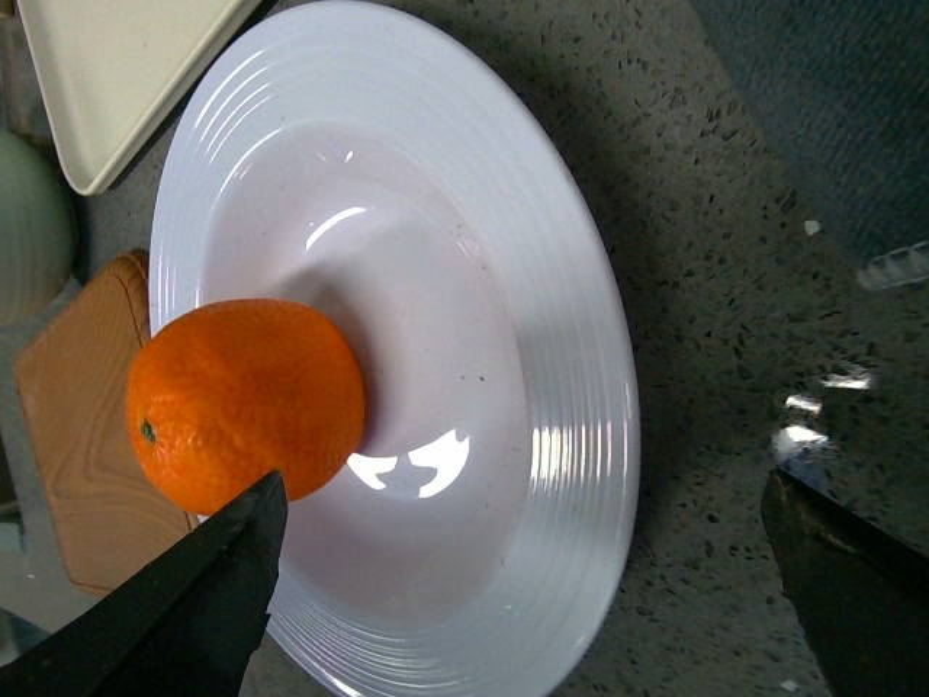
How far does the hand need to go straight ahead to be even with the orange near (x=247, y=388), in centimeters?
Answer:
Looks like 6.2 cm.
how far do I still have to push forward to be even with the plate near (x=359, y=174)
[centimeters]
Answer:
About 10.8 cm along the axis.
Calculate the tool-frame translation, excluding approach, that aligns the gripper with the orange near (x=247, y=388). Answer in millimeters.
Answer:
It's 70 mm to the left and 21 mm down.
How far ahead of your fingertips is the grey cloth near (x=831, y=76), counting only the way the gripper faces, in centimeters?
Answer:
3.9 cm in the pointing direction.
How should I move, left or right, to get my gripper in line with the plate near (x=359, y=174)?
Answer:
Left!
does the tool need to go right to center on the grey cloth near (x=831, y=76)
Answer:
Yes
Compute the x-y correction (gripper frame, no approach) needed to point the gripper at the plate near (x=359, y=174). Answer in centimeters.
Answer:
The alignment correction needed for the plate near (x=359, y=174) in gripper coordinates is 4.1 cm to the left and 2.9 cm up.
